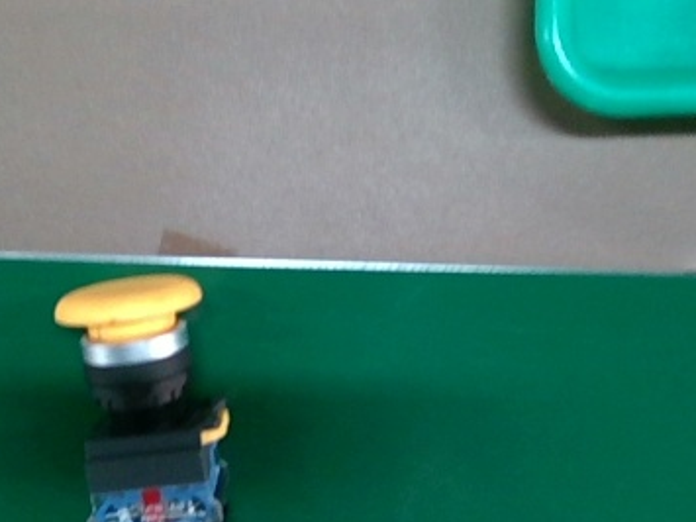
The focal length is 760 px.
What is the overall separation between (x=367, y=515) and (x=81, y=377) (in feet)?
0.311

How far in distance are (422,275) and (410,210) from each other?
0.249ft

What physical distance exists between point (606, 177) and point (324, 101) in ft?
0.364

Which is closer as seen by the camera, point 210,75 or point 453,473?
point 453,473

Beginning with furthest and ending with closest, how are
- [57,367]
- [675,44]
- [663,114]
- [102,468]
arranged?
[675,44]
[663,114]
[57,367]
[102,468]

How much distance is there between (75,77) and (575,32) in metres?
0.184

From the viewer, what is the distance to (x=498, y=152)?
300 mm

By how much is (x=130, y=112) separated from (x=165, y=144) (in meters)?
0.018

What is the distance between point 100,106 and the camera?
11.41 inches

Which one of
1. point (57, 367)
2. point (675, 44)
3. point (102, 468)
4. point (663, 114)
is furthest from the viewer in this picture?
point (675, 44)

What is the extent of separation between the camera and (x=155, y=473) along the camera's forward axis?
7.18 inches

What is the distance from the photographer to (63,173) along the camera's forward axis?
28.8 centimetres

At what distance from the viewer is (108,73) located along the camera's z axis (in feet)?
0.952

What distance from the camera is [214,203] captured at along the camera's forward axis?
11.50 inches

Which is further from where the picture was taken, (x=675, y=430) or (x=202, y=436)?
(x=675, y=430)

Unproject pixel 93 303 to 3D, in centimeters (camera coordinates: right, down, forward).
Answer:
(-6.7, 1.1, 19.4)

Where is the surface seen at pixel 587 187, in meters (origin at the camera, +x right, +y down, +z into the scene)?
(0.090, -0.027, 0.302)

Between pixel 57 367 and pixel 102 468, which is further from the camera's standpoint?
pixel 57 367

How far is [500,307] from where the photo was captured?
22.7 centimetres

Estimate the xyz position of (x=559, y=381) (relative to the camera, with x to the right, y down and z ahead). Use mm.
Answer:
(62, 36, 228)

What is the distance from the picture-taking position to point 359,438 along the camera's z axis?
223 millimetres

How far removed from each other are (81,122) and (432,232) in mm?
141

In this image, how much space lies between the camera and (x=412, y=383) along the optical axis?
224 mm
